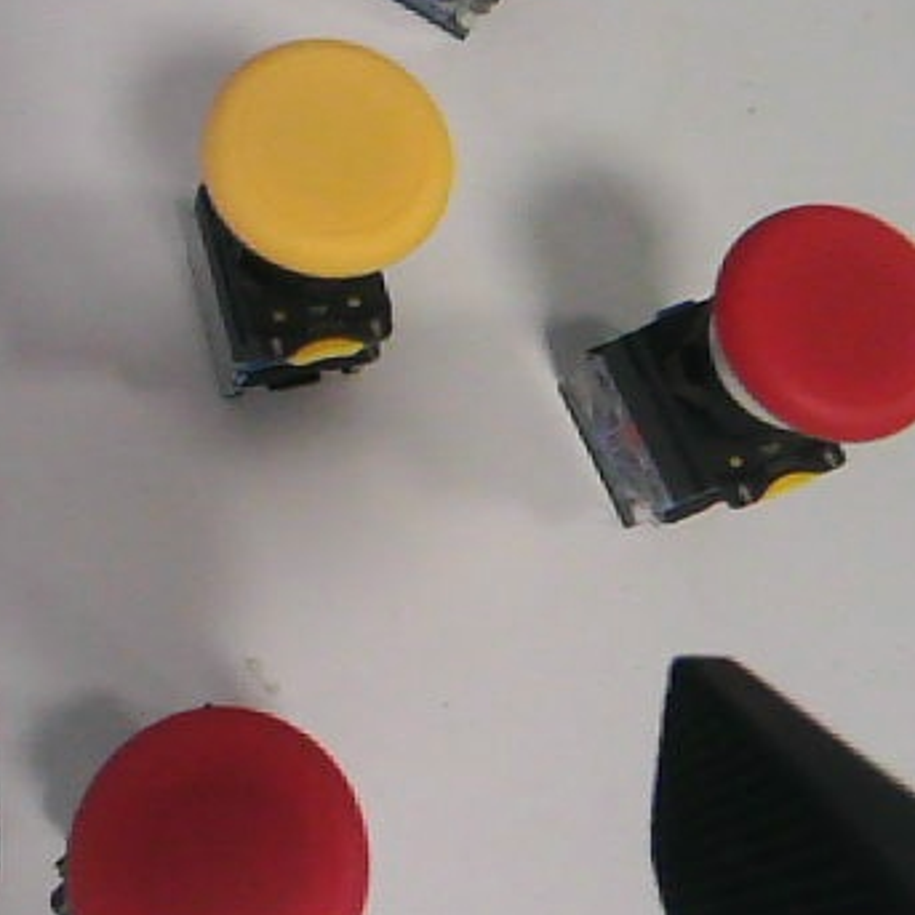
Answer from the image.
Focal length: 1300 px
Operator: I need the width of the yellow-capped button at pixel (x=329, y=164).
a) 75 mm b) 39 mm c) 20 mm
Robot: b) 39 mm
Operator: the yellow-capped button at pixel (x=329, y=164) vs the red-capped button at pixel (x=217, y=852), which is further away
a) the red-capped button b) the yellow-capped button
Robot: b) the yellow-capped button
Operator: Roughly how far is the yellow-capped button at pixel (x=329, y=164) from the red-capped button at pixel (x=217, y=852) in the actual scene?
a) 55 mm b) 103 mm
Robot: b) 103 mm
